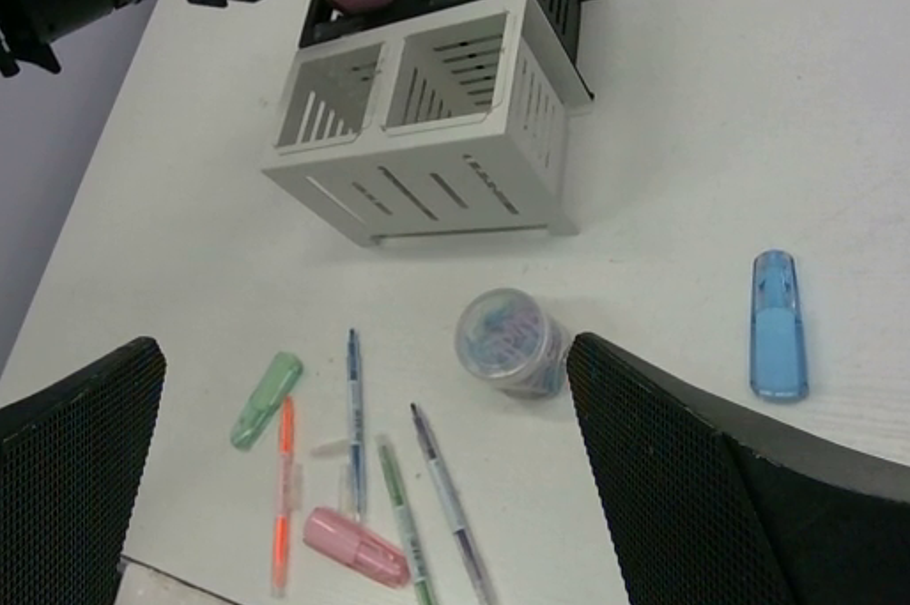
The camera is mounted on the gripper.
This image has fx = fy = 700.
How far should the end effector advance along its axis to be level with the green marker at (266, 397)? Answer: 181mm
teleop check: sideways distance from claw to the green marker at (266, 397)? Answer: left 83mm
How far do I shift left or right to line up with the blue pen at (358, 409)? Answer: left 9mm
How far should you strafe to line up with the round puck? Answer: right 85mm
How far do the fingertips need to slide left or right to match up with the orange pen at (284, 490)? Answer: left 64mm
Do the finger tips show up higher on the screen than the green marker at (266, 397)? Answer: yes
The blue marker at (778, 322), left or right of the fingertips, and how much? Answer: right 222mm
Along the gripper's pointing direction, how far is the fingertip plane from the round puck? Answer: 140mm
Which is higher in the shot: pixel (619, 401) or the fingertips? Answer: the fingertips
